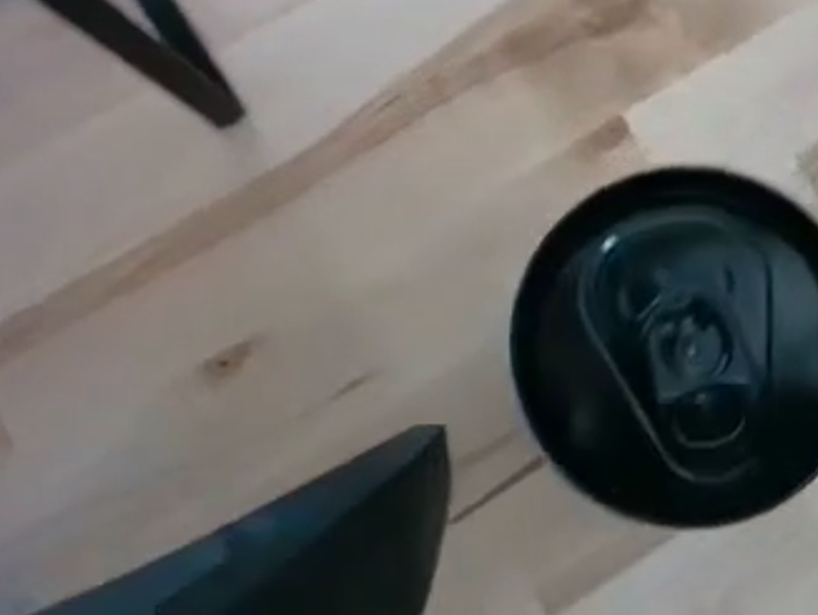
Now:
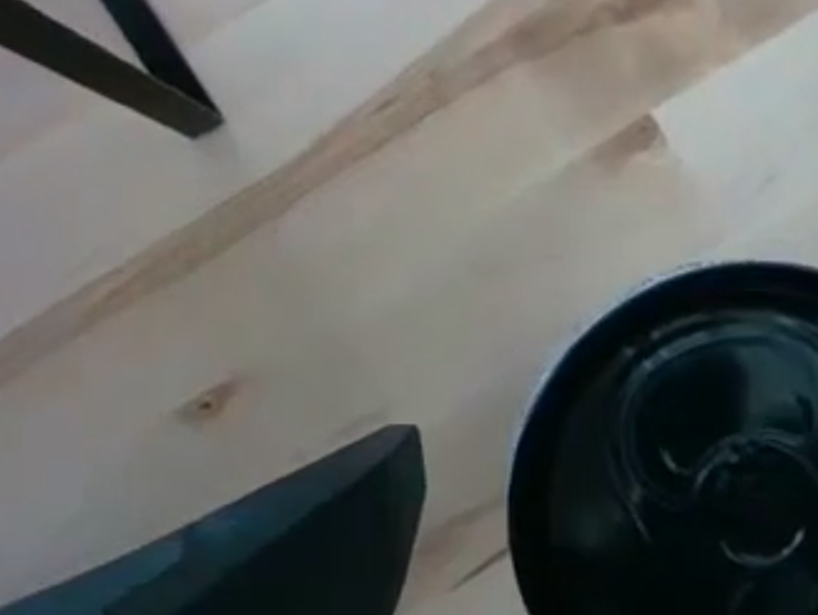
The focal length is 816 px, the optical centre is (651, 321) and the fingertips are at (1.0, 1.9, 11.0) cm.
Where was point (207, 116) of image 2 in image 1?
[233, 105]
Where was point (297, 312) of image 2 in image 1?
[309, 282]
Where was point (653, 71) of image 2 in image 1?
[624, 79]
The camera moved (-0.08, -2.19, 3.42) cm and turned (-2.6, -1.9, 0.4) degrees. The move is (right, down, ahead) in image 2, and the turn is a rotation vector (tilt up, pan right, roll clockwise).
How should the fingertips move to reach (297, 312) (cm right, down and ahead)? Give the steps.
In image 1: (309, 282)
Lens distortion: small
Without the rotation = (309, 282) rotated by (2.6, 1.9, -0.4) degrees = (339, 248)
Shift in y = 248 - 312 = -64 px
Pixels from centre = 248 - 321 = -73 px
Depth = (focal length · move down - pixels from centre · move ahead) / shift = (816 · (-2.19) - (-73) · 3.42) / (-64) = (-1787.04 - (-249.66)) / (-64) = -1537.38 / (-64) = 24.0 cm
Right of the camera = (x - centre x) · depth / focal length = (297 - 651) · 24.0 / 816 = -10.4 cm
Down from the camera = (y - centre y) · depth / focal length = (312 - 321) · 24.0 / 816 = -0.3 cm
Offset = (right, down, depth) - fingertips = (-10.4, -0.3, 24.0) - (1.0, 1.9, 11.0) = (-11.4, -2.2, 13.0) cm
If I closed now, would that point be between the fingertips? no
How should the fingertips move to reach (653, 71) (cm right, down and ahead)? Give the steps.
In image 1: (624, 79)
Lens distortion: small
Without the rotation = (624, 79) rotated by (2.6, 1.9, -0.4) degrees = (649, 38)
Shift in y = 38 - 71 = -33 px
Pixels from centre = 38 - 321 = -283 px
Depth = (focal length · move down - pixels from centre · move ahead) / shift = (816 · (-2.19) - (-283) · 3.42) / (-33) = (-1787.04 - (-967.86)) / (-33) = -819.18 / (-33) = 24.8 cm
Right of the camera = (x - centre x) · depth / focal length = (653 - 651) · 24.8 / 816 = 0.1 cm
Down from the camera = (y - centre y) · depth / focal length = (71 - 321) · 24.8 / 816 = -7.6 cm
Offset = (right, down, depth) - fingertips = (0.1, -7.6, 24.8) - (1.0, 1.9, 11.0) = (-0.9, -9.5, 13.8) cm
If I closed now, would that point be between the fingertips? no
